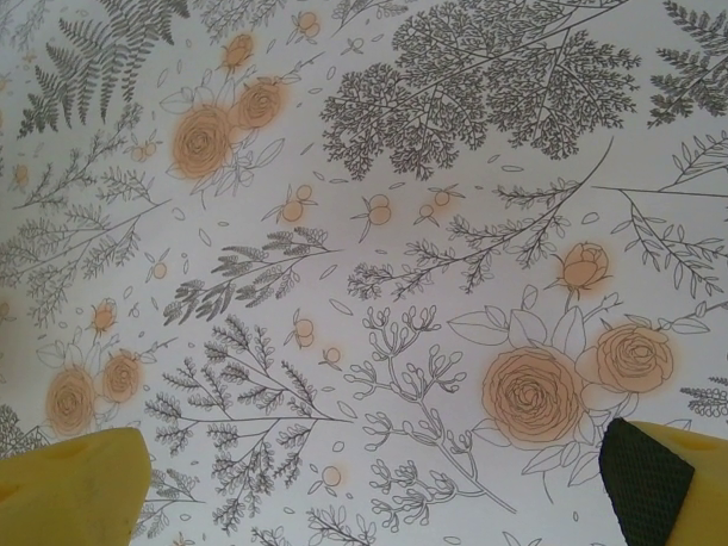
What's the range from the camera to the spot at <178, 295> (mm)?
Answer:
261 mm
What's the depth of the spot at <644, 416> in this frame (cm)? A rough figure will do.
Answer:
17 cm
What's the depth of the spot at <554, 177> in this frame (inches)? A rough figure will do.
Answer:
8 in
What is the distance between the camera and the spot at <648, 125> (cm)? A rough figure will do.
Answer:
19 cm
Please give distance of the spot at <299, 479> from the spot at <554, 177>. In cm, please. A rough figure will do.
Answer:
18 cm
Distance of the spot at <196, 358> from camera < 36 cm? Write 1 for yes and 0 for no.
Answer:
1
